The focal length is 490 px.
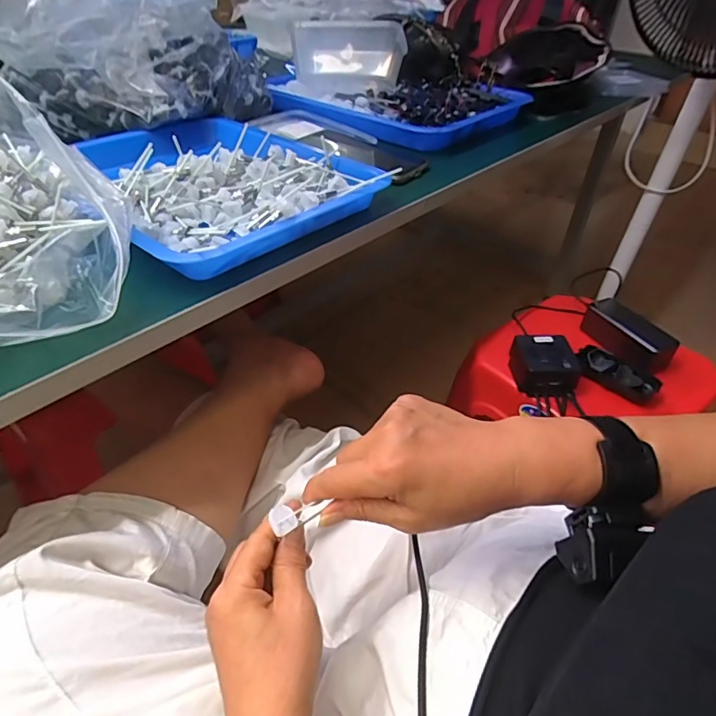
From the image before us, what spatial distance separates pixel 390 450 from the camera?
29.1 cm

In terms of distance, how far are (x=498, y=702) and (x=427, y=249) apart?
1.458 m

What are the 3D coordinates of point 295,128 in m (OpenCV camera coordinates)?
(-0.087, -0.319, 0.680)

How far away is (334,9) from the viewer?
3.460 feet

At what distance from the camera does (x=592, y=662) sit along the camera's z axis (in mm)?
215

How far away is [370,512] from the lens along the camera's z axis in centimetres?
31.1

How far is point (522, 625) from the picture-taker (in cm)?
30.7

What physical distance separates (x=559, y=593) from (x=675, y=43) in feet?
2.568

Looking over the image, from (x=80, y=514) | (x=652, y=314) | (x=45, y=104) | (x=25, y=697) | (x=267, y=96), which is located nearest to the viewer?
(x=25, y=697)

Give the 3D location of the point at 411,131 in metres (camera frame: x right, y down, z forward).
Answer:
(0.069, -0.292, 0.628)

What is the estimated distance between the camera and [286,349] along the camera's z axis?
602mm

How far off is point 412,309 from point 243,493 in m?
1.222

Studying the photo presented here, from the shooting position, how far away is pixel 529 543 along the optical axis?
1.226ft

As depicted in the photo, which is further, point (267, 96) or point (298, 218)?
point (267, 96)

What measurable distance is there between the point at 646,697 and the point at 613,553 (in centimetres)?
10.1

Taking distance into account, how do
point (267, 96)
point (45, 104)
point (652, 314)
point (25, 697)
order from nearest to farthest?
point (25, 697) < point (45, 104) < point (267, 96) < point (652, 314)

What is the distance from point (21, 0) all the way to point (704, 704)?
742 millimetres

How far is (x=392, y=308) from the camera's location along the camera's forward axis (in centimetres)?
156.8

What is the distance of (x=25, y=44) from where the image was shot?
513 mm

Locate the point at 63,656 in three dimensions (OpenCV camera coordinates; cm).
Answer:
(-18.0, 18.2, 29.8)

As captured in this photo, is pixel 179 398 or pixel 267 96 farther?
pixel 267 96

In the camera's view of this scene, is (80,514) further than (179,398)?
No

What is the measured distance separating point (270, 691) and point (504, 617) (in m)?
0.162
